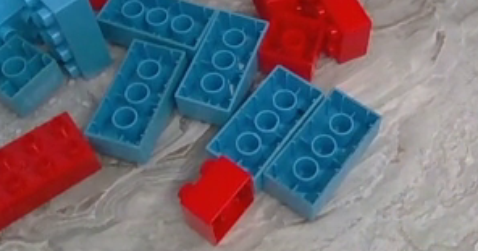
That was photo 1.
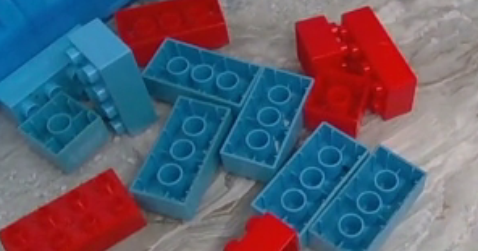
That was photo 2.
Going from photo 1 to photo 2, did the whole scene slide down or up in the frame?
Down
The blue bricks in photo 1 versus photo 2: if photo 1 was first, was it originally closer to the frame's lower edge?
No
